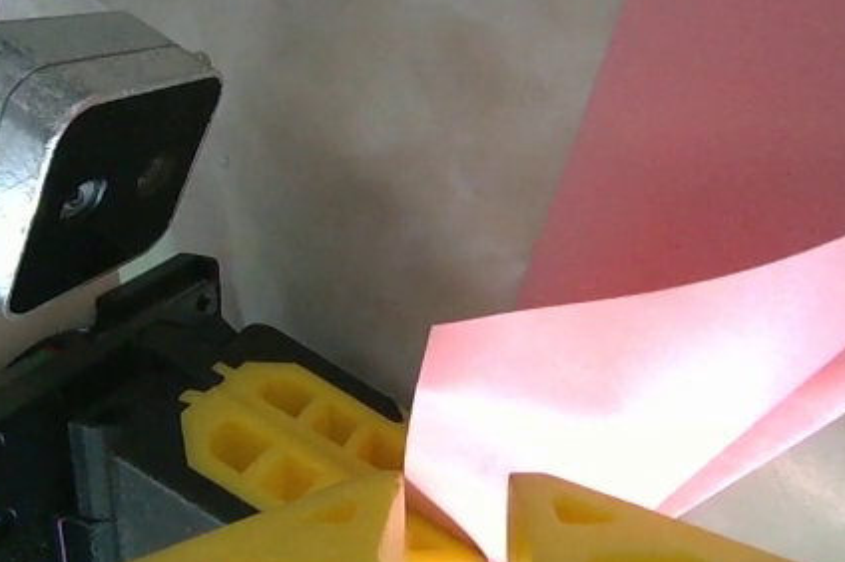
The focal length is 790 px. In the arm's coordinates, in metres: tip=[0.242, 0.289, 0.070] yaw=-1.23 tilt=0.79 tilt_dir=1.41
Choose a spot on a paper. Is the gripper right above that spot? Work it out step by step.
Paper: pixel (826, 168)
Spot straight below the gripper: (668, 395)
Offset right in the image: about 0.023 m
Offset up in the image: about 0.040 m
Image right, in the arm's axes = (cos(yaw), sin(yaw)) = (cos(-1.23), sin(-1.23)) = (0.334, -0.942)
Image up, in the arm's axes = (-sin(yaw), cos(yaw)) = (0.942, 0.334)
Move = offset right * image right + offset up * image up = 0.023 * (0.334, -0.942) + 0.040 * (0.942, 0.334) = (0.045, -0.008) m
Goal = tip + move = (0.242, 0.289) + (0.045, -0.008) = (0.287, 0.281) m
Distance to move = sqrt(0.045^2 + (-0.008)^2) = 0.046 m
Lined up (within 0.02 m)? 0.046 >= 0.02, so no
